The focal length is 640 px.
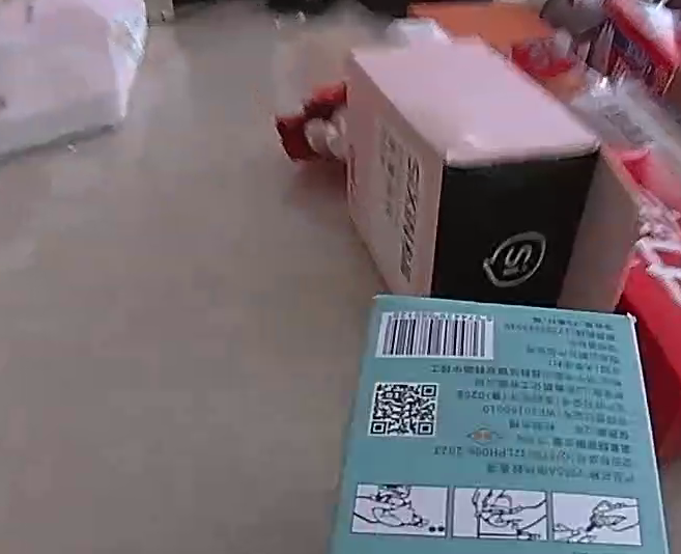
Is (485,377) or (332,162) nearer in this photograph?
(485,377)

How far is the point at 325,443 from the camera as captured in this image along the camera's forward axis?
0.158 m

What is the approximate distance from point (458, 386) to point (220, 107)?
24.8 centimetres

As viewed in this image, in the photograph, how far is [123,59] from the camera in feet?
1.008

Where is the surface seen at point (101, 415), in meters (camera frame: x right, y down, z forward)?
(-0.069, 0.035, 0.169)

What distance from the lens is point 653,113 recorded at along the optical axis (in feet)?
0.756

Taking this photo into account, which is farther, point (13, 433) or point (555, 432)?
point (13, 433)

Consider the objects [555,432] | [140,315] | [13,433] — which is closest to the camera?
[555,432]

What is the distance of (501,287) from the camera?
163mm

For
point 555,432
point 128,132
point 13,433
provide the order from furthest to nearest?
point 128,132 > point 13,433 > point 555,432

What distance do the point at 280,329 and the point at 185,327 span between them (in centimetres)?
3.0

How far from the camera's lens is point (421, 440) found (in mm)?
86

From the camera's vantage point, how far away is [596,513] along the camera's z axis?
0.244 feet

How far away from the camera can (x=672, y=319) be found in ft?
0.450

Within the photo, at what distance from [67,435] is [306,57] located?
253 millimetres

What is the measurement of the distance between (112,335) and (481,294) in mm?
113

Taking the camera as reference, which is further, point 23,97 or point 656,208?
point 23,97

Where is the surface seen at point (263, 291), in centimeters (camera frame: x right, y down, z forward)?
(-2.4, 0.4, 20.2)

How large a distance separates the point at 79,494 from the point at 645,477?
5.37 inches

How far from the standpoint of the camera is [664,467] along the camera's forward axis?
144 mm

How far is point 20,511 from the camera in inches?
5.79

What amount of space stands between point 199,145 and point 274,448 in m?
0.163

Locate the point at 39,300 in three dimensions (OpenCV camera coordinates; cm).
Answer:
(-10.7, 0.3, 20.8)
